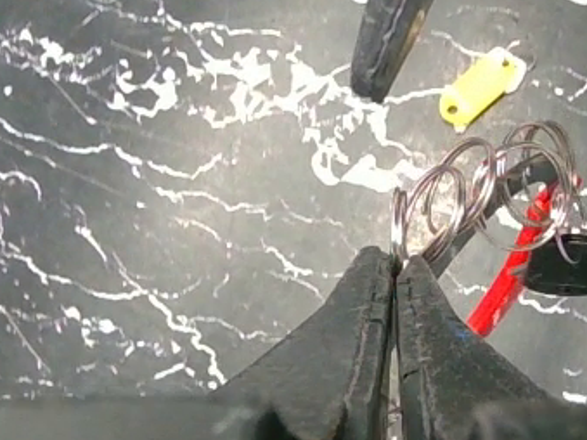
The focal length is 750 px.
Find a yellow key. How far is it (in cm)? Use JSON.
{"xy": [490, 78], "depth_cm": 41.6}
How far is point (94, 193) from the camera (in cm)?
43.0
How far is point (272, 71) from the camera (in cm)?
43.5
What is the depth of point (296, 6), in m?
0.445
